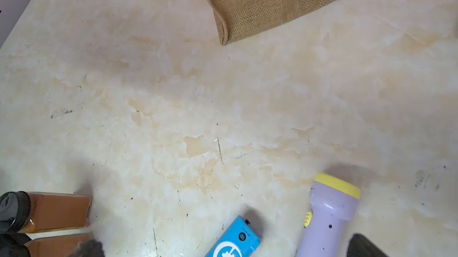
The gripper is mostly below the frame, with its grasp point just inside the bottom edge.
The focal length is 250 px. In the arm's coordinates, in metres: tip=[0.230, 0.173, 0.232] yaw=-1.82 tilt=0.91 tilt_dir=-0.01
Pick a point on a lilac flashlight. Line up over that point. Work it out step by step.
Lilac flashlight: pixel (334, 195)
Spot straight below the gripper: (281, 236)
Error right in the image ≈ 0.059 m
Error up in the image ≈ 0.036 m
Image right, in the arm's axes = (cos(yaw), sin(yaw)) = (cos(-1.82), sin(-1.82)) = (-0.247, -0.969)
Image up, in the arm's axes = (-sin(yaw), cos(yaw)) = (0.969, -0.247)
Move = error right × image right + error up × image up = 0.059 × (-0.247, -0.969) + 0.036 × (0.969, -0.247) = (0.020, -0.066) m
New position = tip + move = (0.230, 0.173) + (0.020, -0.066) = (0.250, 0.107) m
Length of the move = √(0.020² + (-0.066)²) = 0.069 m
Lined up to begin with (within 0.02 m)? 0.069 ≥ 0.02, so no
